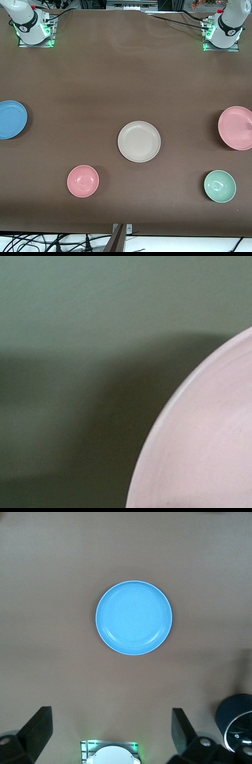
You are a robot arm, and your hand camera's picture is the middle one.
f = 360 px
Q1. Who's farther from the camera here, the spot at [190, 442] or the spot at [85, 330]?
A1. spot at [85, 330]

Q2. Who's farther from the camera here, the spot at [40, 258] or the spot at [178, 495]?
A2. spot at [40, 258]

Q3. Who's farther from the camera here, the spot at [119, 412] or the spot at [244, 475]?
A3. spot at [119, 412]

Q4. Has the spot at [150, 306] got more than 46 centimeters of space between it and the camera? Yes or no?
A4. no

